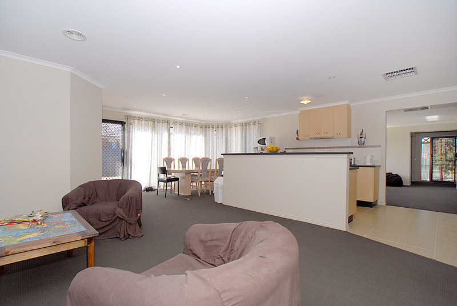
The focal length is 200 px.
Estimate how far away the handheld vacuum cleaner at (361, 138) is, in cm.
477.0
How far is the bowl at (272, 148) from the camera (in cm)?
396.6
